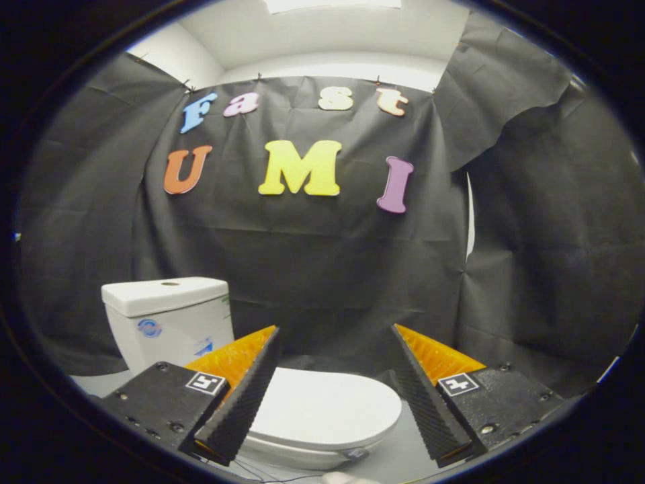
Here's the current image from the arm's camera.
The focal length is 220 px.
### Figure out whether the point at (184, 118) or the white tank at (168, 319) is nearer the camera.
white tank at (168, 319)

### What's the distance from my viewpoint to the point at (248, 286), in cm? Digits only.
103.0

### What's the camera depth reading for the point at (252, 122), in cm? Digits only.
101.2

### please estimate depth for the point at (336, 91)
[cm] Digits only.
99.9

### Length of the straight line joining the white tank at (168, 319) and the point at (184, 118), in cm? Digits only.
150.1

